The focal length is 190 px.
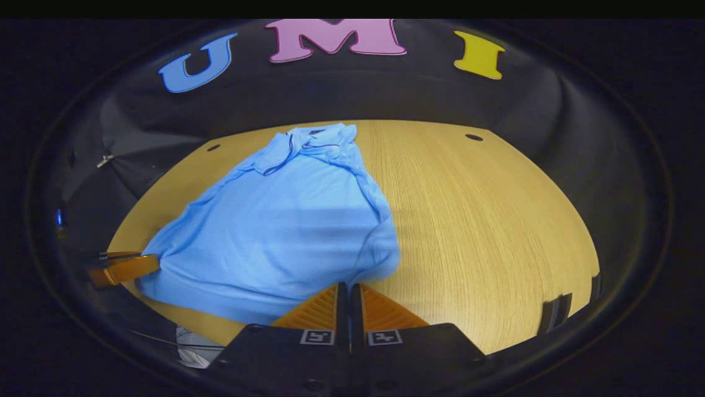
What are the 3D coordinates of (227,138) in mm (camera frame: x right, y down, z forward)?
(-533, -319, 625)

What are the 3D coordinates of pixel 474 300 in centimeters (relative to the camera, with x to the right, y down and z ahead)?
(14.1, 12.4, 14.1)

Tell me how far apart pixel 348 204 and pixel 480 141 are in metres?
0.524

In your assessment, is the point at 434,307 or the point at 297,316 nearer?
the point at 297,316

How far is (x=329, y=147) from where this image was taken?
15.68 inches

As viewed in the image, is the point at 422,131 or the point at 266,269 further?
the point at 422,131

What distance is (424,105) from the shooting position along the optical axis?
52.9 centimetres

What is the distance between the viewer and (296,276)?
0.176 metres

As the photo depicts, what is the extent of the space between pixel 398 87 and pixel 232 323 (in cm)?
72.0

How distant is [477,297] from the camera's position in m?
0.143

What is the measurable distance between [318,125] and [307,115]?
68 mm

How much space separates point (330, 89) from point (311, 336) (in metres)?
0.645

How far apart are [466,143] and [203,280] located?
0.679 metres

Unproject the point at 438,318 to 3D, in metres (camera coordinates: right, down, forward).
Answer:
(0.091, 0.135, 0.134)

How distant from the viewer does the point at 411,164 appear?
351mm

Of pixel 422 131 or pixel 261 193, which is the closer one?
pixel 261 193

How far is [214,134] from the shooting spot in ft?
1.986

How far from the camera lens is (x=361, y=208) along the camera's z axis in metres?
0.256

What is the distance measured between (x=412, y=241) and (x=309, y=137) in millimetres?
393

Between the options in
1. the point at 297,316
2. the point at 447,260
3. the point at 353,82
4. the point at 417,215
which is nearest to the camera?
the point at 297,316

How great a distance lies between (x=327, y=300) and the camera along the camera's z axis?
0.352ft

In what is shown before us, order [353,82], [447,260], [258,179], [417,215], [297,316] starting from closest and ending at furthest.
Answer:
1. [297,316]
2. [447,260]
3. [417,215]
4. [258,179]
5. [353,82]

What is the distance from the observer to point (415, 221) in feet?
0.790
